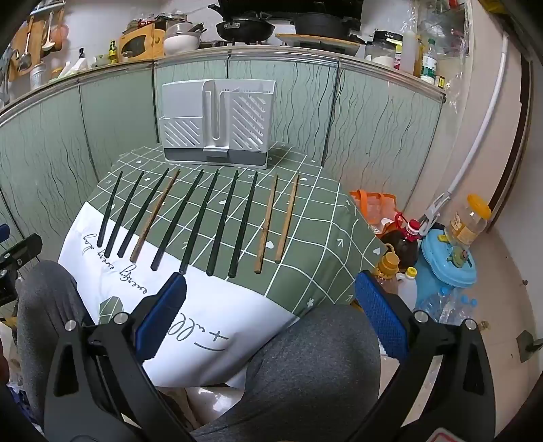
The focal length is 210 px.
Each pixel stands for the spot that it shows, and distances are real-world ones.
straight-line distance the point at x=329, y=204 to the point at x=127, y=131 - 1003 mm
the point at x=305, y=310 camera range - 249 mm
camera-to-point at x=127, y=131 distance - 794 mm
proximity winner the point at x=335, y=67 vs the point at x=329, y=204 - the point at x=329, y=204
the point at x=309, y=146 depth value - 830 mm
